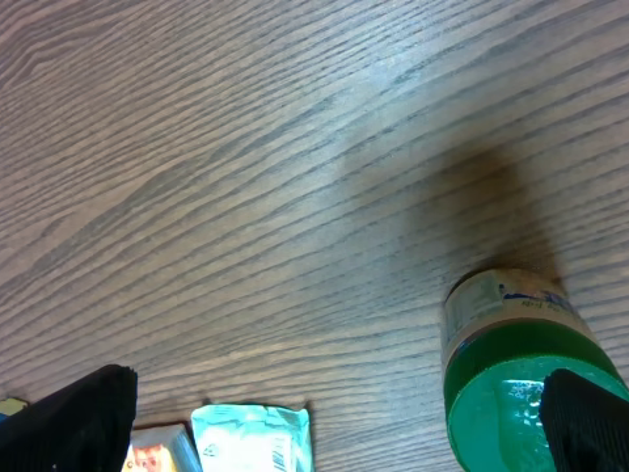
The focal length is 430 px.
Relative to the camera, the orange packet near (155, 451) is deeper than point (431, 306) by 5.0 cm.
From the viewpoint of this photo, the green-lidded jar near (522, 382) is 13.0 cm away.
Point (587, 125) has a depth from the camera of 18.5 cm.
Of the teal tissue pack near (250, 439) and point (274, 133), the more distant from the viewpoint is the teal tissue pack near (250, 439).
